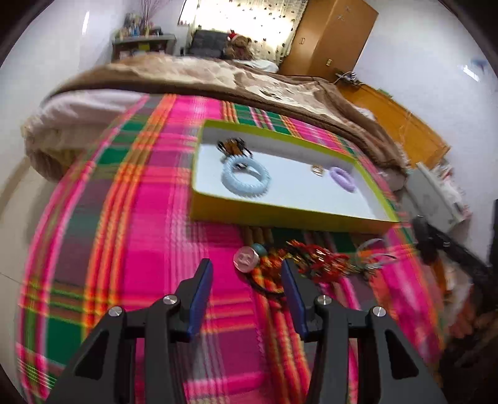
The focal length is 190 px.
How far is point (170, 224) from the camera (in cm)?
15.4
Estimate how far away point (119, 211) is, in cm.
14.4
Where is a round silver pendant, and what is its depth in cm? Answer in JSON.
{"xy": [246, 259], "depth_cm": 14.4}
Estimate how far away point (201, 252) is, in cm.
14.8
